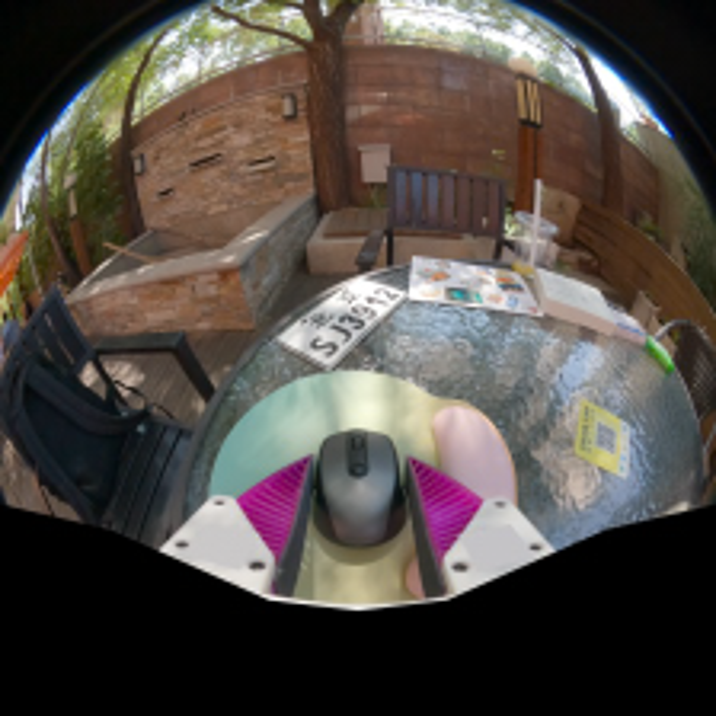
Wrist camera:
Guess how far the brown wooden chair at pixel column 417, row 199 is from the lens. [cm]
94.2

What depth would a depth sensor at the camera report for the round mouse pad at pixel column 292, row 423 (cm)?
24.0

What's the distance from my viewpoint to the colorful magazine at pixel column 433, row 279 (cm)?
42.9

